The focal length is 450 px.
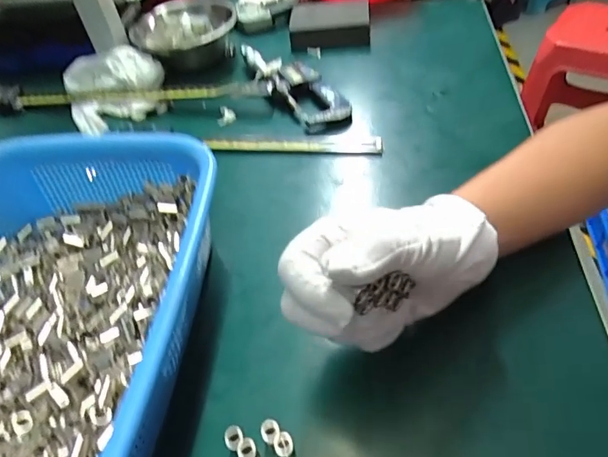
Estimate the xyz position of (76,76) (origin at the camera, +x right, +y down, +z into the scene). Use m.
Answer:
(-0.269, -0.180, 0.537)

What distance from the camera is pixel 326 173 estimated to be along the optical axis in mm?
394

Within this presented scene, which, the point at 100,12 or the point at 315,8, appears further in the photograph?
the point at 315,8

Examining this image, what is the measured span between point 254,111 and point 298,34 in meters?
0.151

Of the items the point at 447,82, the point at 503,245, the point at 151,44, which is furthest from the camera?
the point at 151,44

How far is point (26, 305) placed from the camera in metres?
0.307

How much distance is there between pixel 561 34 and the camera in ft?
4.325

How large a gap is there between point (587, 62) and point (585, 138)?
1232 mm

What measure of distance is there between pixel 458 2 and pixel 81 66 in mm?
497

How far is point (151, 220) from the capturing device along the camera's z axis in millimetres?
348

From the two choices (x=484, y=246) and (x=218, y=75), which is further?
(x=218, y=75)

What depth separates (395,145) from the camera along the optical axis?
1.346ft

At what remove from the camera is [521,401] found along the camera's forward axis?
0.257 meters

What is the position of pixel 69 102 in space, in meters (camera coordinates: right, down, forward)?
(-0.276, -0.148, 0.533)

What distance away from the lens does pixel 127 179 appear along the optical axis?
1.153 ft

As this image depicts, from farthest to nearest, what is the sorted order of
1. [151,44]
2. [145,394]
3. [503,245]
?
[151,44], [503,245], [145,394]

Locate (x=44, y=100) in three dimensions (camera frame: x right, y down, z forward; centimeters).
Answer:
(-31.0, -15.3, 54.1)

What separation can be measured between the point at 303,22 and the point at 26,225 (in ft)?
1.309

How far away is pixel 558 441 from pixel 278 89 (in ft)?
1.294

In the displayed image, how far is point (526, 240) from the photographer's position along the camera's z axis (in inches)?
11.76

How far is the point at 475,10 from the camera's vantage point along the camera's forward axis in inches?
23.71

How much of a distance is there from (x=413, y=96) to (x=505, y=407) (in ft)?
1.044
